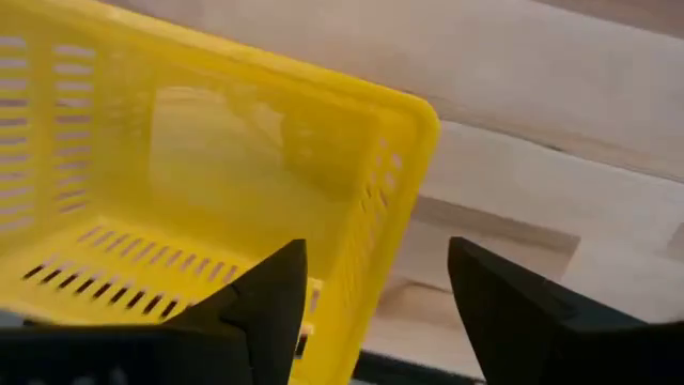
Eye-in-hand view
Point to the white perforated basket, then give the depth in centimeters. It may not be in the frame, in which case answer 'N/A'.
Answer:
N/A
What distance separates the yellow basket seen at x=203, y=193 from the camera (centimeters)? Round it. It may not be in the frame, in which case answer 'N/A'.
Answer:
18 centimetres
